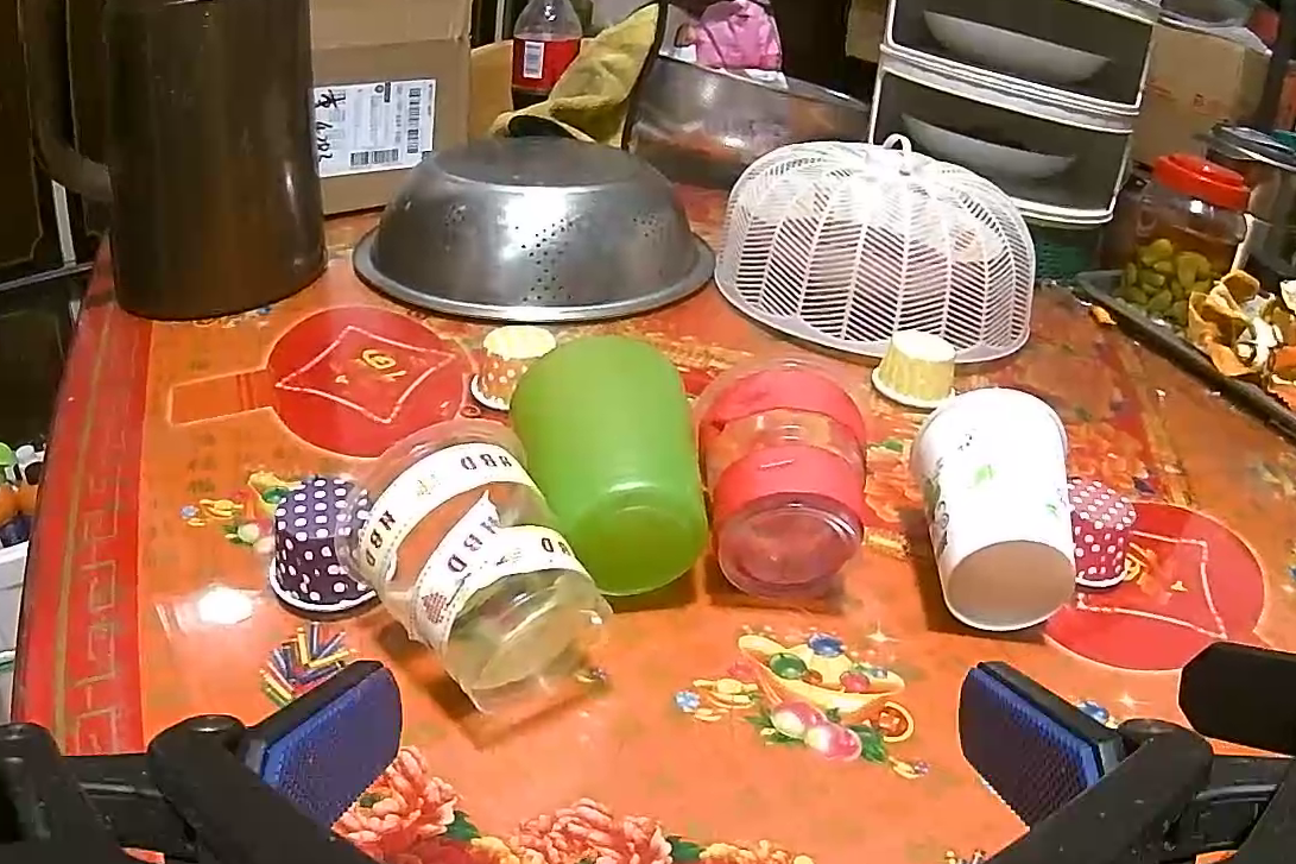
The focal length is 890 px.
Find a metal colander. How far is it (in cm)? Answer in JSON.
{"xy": [530, 227], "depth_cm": 52.7}
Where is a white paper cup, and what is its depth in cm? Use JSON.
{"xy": [991, 453], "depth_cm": 33.1}
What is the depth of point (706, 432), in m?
0.35
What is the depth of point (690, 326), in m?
0.55
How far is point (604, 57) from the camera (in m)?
0.70
